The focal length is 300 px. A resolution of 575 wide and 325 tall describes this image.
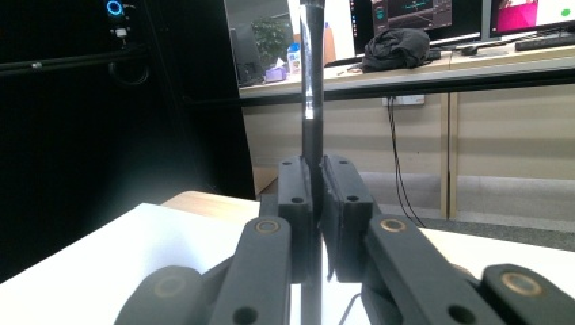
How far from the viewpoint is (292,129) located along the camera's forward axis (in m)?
1.63

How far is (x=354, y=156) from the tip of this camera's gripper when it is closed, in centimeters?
144.3

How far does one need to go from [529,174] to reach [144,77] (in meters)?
1.75

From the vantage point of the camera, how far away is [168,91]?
4.624 ft

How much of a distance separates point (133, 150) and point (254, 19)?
55.53 inches

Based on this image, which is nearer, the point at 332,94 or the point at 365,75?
the point at 332,94

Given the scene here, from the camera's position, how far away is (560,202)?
4.076ft

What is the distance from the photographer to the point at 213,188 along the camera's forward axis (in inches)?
62.61

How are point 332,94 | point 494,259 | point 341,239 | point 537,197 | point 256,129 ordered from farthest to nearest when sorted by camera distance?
point 256,129, point 537,197, point 332,94, point 494,259, point 341,239

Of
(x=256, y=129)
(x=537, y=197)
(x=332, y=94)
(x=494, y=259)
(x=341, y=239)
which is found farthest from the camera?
(x=256, y=129)

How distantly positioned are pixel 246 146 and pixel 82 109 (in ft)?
2.20

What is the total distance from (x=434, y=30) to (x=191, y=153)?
4.517 ft

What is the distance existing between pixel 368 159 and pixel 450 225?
1.668 ft

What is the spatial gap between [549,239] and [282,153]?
1288 mm

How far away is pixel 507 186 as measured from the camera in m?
1.31

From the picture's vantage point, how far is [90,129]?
118.8cm

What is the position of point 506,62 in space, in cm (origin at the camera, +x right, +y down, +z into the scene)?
(77.8, -35.1, 103.6)

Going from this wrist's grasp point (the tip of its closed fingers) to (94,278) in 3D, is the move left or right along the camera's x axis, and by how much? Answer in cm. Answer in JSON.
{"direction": "left", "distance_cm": 26.9}

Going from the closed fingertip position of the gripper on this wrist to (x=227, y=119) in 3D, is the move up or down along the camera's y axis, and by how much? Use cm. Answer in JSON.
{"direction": "up", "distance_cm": 19.9}

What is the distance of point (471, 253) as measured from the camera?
33.7cm

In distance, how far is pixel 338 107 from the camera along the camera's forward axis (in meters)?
1.45

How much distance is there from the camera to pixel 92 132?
1195 mm

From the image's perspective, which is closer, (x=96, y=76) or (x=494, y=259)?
(x=494, y=259)

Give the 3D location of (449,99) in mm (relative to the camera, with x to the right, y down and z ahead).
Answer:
(667, -257, 1203)

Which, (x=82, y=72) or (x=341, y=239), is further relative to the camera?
(x=82, y=72)

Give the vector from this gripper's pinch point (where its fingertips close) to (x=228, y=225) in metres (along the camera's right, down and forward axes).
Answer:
(-0.099, 0.092, 0.343)

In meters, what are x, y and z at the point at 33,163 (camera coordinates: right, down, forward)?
(-0.889, 0.004, 1.025)
